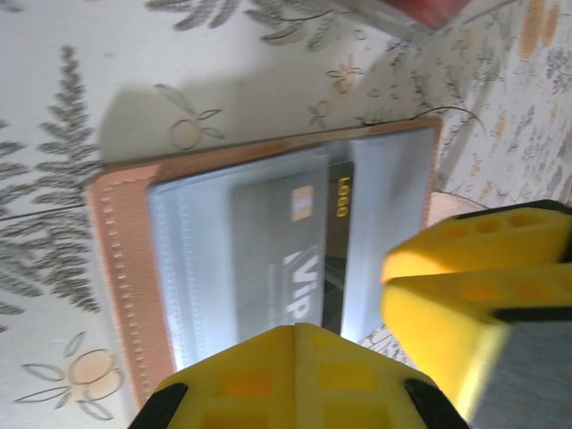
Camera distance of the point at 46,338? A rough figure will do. 3 in.
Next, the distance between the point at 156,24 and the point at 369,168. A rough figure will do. 4 in.
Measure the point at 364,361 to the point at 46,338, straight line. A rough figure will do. 3 in.
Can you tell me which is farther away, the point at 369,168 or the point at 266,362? The point at 369,168.
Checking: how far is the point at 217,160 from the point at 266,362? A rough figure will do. 2 in.
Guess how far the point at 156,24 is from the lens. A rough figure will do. 3 in.
